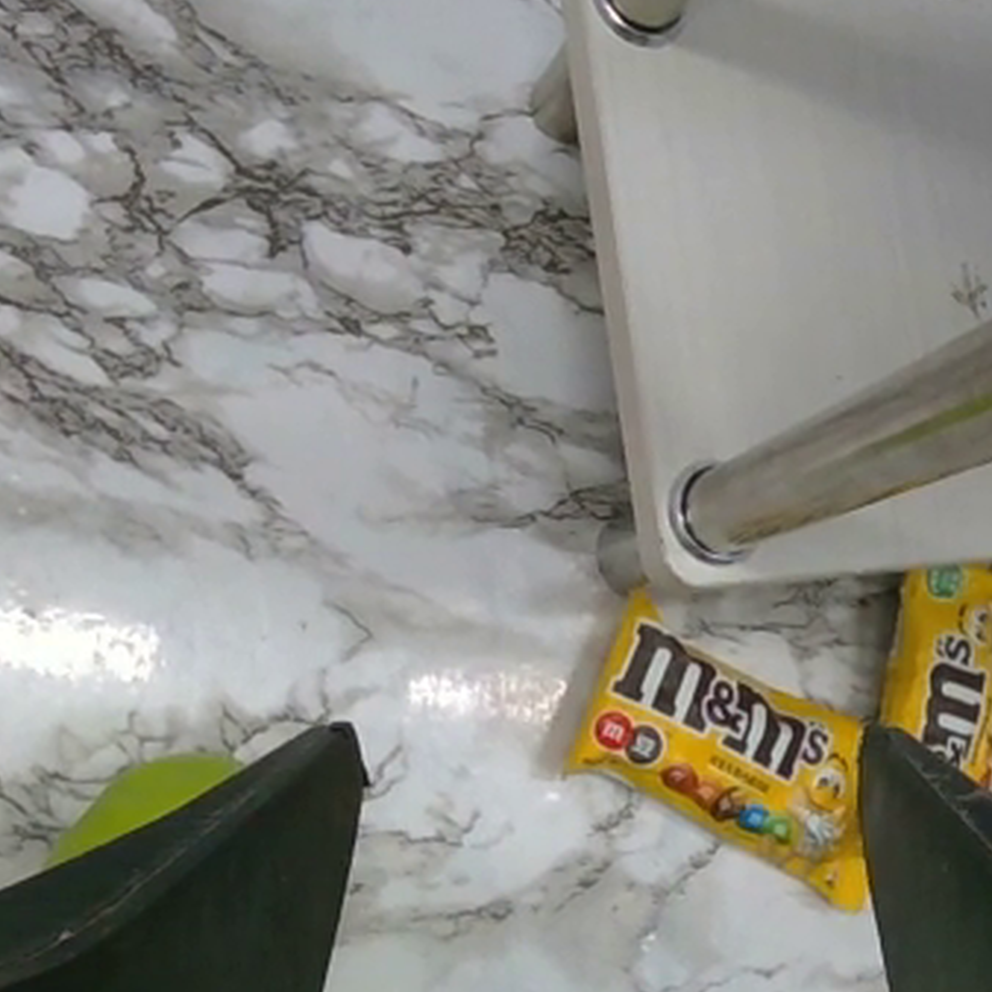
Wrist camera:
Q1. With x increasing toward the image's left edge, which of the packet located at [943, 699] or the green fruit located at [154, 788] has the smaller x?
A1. The packet.

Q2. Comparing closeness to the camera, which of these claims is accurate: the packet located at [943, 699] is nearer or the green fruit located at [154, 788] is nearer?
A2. The green fruit is nearer.

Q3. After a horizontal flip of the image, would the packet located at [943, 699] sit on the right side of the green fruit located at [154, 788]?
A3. No.

